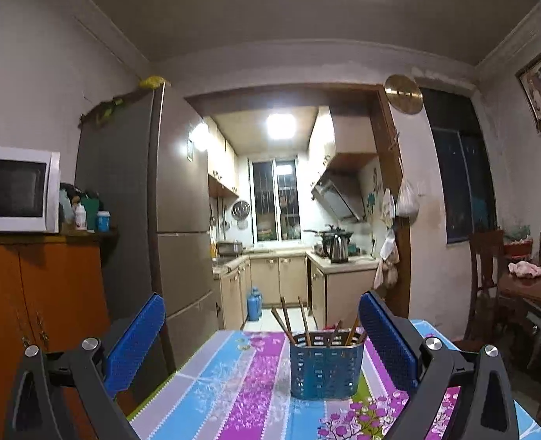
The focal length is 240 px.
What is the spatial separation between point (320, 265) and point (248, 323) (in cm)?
135.1

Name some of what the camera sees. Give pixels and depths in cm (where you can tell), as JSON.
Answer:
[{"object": "blue perforated holder", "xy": [325, 363], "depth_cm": 40.3}, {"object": "chopsticks", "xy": [286, 321]}]

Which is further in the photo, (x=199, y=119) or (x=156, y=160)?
(x=199, y=119)

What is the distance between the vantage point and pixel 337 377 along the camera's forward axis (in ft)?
1.301

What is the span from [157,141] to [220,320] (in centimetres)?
144.2

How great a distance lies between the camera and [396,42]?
1.411m

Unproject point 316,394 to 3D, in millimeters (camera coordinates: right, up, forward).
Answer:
(101, -364, 404)

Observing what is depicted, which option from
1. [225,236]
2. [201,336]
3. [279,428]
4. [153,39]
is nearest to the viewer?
[279,428]

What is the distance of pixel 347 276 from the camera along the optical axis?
5.745ft

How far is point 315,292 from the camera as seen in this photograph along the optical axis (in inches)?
91.59

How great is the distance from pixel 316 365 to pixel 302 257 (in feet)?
9.345

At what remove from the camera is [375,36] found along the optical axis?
1.392 metres

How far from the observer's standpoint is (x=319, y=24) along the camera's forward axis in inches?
52.22

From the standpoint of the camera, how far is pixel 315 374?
407 mm

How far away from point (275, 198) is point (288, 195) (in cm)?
22.0

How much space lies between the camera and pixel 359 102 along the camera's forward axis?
1.737 metres

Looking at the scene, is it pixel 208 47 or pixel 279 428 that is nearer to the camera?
pixel 279 428

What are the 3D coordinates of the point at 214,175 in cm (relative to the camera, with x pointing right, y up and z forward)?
(-57.1, 46.3, 241.5)
